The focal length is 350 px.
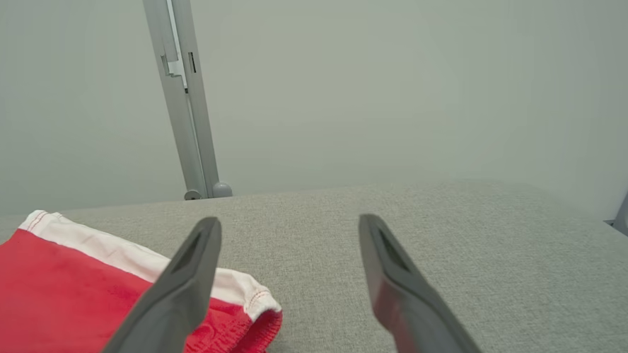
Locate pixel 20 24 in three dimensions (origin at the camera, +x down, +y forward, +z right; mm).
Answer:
(-262, 551, -498)

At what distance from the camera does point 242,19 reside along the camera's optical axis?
0.610 m

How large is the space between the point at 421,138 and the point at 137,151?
571 millimetres

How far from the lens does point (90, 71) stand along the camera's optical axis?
0.596 meters

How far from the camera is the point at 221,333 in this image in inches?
7.24

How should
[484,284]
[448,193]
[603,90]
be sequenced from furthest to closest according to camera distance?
[603,90] → [448,193] → [484,284]

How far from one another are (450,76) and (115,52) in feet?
2.007

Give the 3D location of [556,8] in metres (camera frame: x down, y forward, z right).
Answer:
(-0.296, 0.670, 0.429)

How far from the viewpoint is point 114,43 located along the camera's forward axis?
585 mm

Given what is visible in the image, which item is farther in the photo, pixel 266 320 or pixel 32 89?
pixel 32 89

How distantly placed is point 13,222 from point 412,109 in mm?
667

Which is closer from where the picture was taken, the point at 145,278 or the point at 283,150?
the point at 145,278

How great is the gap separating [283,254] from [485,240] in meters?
0.181

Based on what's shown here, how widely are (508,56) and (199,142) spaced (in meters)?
0.607

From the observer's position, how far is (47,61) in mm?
579

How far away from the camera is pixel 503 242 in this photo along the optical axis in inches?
12.68

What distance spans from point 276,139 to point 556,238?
1.614 feet

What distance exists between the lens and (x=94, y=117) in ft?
2.059

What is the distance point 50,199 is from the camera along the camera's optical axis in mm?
679

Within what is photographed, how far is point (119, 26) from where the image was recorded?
1.893 ft

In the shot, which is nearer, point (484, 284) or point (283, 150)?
point (484, 284)

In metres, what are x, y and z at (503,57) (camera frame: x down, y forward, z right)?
(-0.218, 0.693, 0.347)

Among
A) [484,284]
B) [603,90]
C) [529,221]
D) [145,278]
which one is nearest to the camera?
[145,278]
